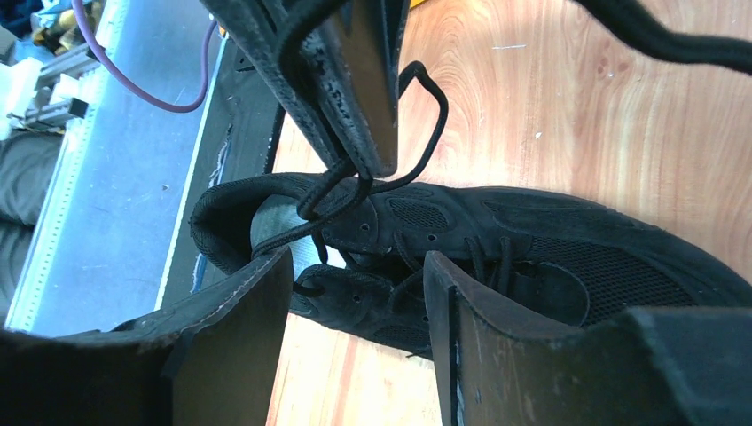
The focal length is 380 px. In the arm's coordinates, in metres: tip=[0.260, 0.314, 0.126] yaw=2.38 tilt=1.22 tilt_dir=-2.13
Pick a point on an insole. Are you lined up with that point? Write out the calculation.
Insole: at (275, 217)
Spot straight below the gripper: (378, 262)
Error right in the image ≈ -0.102 m
Error up in the image ≈ 0.044 m
Image right, in the arm's axes = (cos(yaw), sin(yaw)) = (cos(2.38), sin(2.38)) = (-0.724, 0.690)
Image up, in the arm's axes = (-sin(yaw), cos(yaw)) = (-0.690, -0.724)
Move = error right · image right + error up · image up = -0.102 · (-0.724, 0.690) + 0.044 · (-0.690, -0.724) = (0.043, -0.102) m
New position = tip + move = (0.260, 0.314) + (0.043, -0.102) = (0.303, 0.212) m
Distance to move = √(0.043² + (-0.102)²) = 0.111 m
Lined up (within 0.02 m)? 0.111 ≥ 0.02, so no
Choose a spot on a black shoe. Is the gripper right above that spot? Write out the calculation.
Black shoe: at (581, 262)
Spot straight below the gripper: (378, 262)
Error right in the image ≈ 0.076 m
Error up in the image ≈ -0.003 m
Image right, in the arm's axes = (cos(yaw), sin(yaw)) = (cos(2.38), sin(2.38)) = (-0.724, 0.690)
Image up, in the arm's axes = (-sin(yaw), cos(yaw)) = (-0.690, -0.724)
Move = error right · image right + error up · image up = 0.076 · (-0.724, 0.690) + (-0.003) · (-0.690, -0.724) = (-0.053, 0.055) m
New position = tip + move = (0.260, 0.314) + (-0.053, 0.055) = (0.207, 0.369) m
Distance to move = √((-0.053)² + 0.055²) = 0.076 m
Lined up (within 0.02 m)? 0.076 ≥ 0.02, so no
